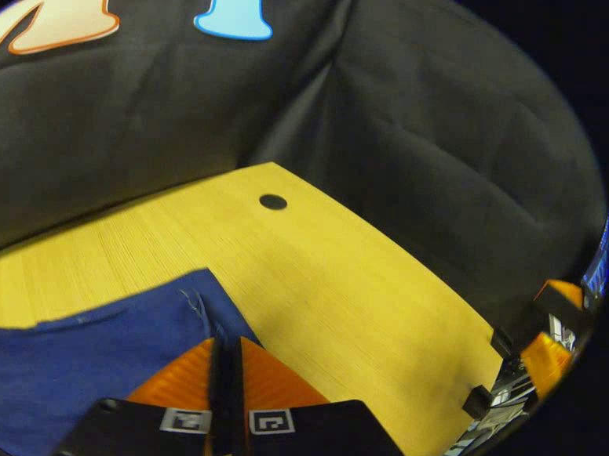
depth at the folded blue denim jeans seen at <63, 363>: 91 mm
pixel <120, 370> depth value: 113 mm
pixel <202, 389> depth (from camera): 71 mm
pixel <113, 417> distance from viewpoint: 36 mm
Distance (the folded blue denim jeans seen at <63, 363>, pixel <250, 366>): 152 mm
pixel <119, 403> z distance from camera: 44 mm
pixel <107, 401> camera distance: 42 mm
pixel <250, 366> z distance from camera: 98 mm
